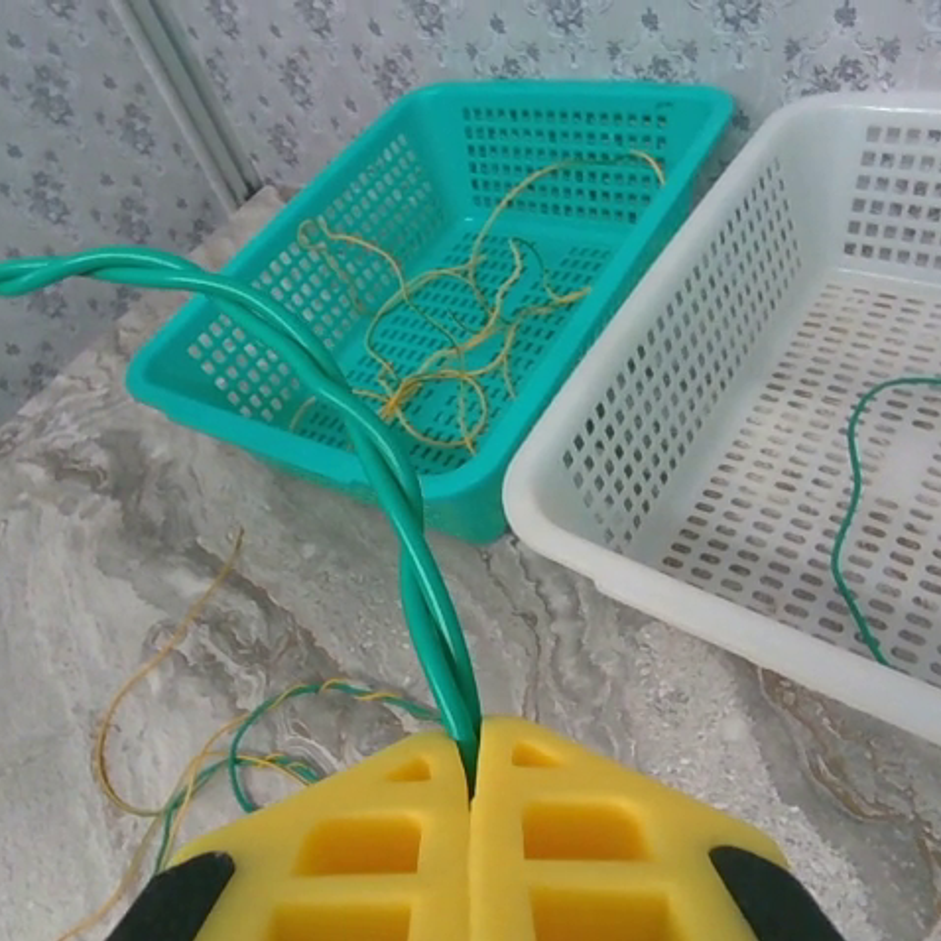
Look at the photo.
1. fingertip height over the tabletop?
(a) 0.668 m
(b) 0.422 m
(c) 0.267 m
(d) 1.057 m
c
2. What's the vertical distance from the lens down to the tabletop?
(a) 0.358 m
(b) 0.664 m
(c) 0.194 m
a
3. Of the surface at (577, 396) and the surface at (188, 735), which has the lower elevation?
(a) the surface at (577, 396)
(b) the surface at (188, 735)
b
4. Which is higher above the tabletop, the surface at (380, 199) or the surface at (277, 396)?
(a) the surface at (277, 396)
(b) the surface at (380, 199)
b
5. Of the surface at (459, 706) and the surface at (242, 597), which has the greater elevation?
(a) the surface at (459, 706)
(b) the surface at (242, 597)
a
